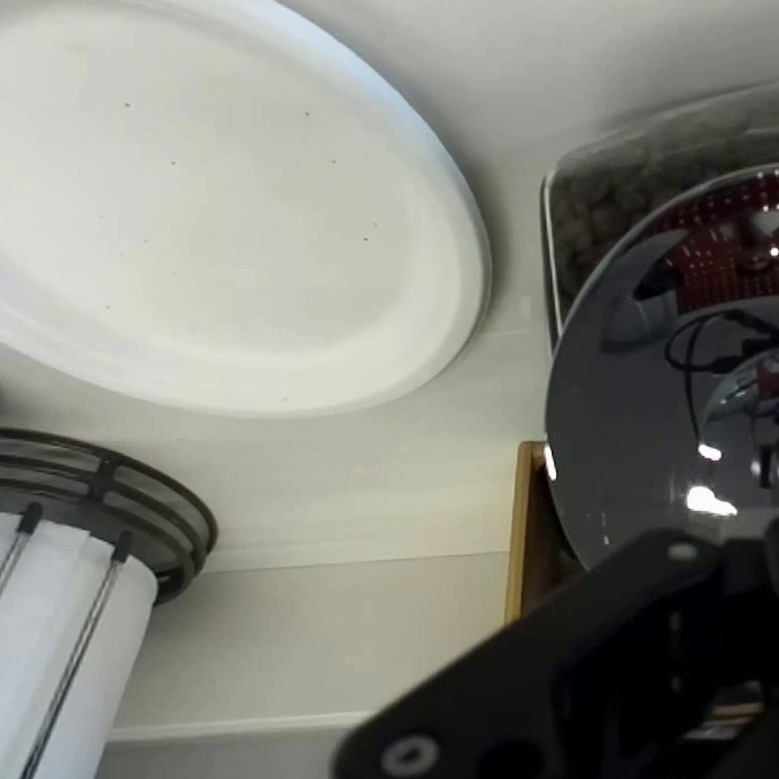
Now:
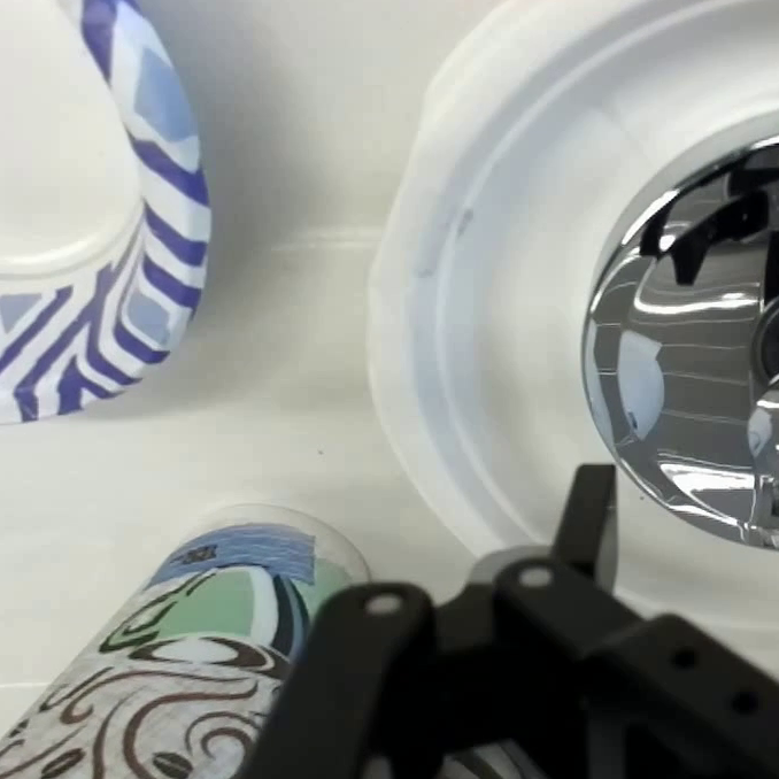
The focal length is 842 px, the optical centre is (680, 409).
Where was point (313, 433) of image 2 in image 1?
out of view
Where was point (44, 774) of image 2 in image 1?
out of view
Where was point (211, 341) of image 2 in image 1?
out of view
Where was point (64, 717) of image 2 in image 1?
out of view
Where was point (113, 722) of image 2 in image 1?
out of view
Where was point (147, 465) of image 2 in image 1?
out of view
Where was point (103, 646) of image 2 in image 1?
out of view
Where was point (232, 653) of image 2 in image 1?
out of view
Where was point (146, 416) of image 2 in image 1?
out of view
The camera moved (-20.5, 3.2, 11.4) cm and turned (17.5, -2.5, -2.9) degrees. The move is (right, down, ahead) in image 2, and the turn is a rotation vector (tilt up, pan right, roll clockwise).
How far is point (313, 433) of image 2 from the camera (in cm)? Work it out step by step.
Same point in image 1: out of view, so can't triangulate
Depth: about 25.4 cm
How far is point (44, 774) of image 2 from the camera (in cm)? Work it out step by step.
Same point in image 1: out of view, so can't triangulate
Depth: about 18.3 cm
